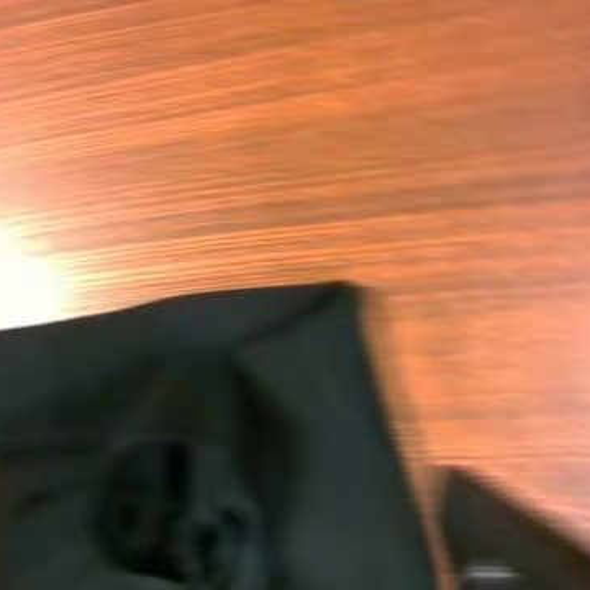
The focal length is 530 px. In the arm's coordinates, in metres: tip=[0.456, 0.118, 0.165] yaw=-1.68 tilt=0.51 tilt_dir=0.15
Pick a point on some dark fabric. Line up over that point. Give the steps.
Dark fabric: at (174, 423)
Spot straight below the gripper: (276, 386)
Error right in the picture ≈ -0.051 m
Error up in the picture ≈ -0.020 m
Picture right, in the arm's axes = (cos(yaw), sin(yaw)) = (cos(-1.68), sin(-1.68)) = (-0.109, -0.994)
Picture up, in the arm's axes = (-sin(yaw), cos(yaw)) = (0.994, -0.109)
Move = error right × picture right + error up × picture up = -0.051 × (-0.109, -0.994) + (-0.020) × (0.994, -0.109) = (-0.014, 0.053) m
Goal = tip + move = (0.456, 0.118) + (-0.014, 0.053) = (0.442, 0.171) m
Distance to move = √((-0.014)² + 0.053²) = 0.055 m
Already lined up (within 0.02 m)? 0.055 ≥ 0.02, so no
